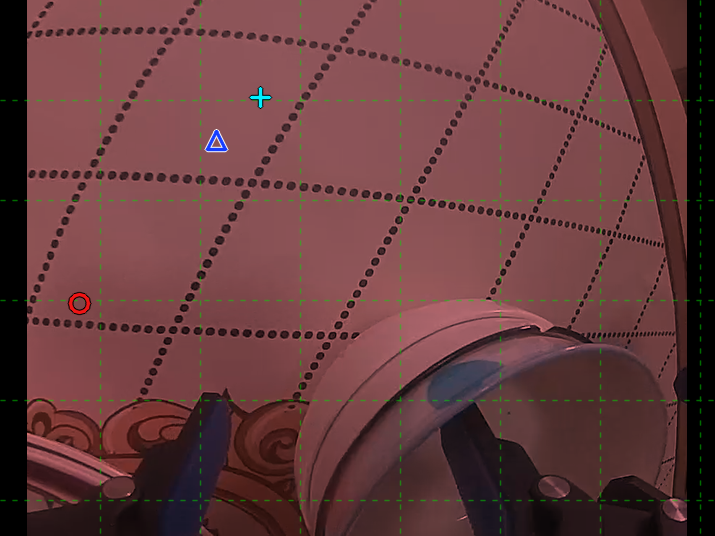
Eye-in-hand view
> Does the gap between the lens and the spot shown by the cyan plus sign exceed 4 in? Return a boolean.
True
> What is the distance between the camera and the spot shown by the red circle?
About 5.7 in from the camera.
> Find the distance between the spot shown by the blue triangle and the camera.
5.9 in.
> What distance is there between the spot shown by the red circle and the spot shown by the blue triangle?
Approximately 3.2 in.
